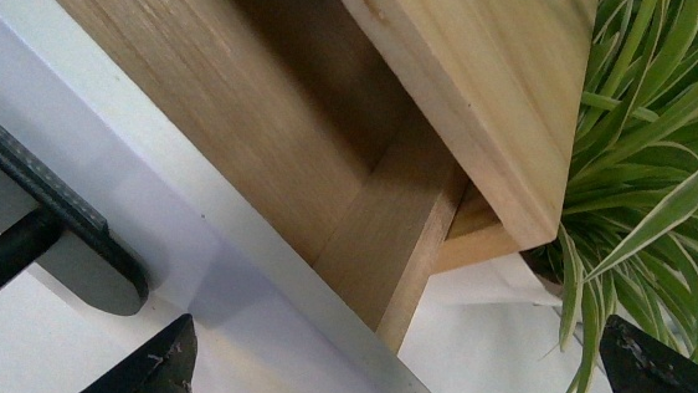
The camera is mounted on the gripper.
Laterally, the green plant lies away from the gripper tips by 100mm right.
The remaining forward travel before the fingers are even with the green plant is 76mm.
